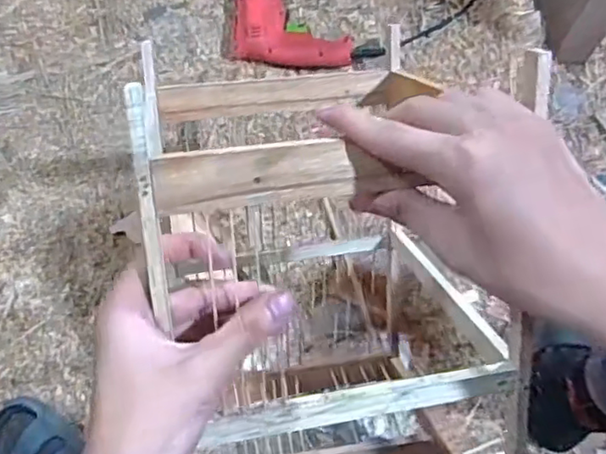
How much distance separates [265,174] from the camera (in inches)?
11.93

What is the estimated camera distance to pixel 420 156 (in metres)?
0.28

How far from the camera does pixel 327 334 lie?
0.82 m

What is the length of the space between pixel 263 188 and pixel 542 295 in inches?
5.30

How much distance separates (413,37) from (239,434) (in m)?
0.69

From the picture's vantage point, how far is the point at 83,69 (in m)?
0.90

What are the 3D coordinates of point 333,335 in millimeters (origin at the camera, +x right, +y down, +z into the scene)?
(36, 133, 820)

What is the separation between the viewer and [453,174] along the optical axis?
0.27m

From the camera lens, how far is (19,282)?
2.704 feet

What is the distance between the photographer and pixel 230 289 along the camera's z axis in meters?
0.33

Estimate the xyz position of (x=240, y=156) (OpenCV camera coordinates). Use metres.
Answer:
(-0.031, -0.036, 0.296)

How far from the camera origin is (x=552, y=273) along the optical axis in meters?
0.27

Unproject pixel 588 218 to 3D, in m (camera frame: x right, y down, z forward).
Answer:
(0.122, -0.006, 0.273)

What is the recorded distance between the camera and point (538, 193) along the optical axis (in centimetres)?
26.8
